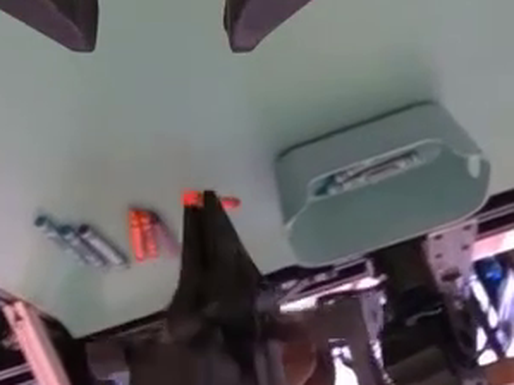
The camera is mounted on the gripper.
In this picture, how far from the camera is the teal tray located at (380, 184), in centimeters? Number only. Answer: 48.5
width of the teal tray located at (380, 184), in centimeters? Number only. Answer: 14.5
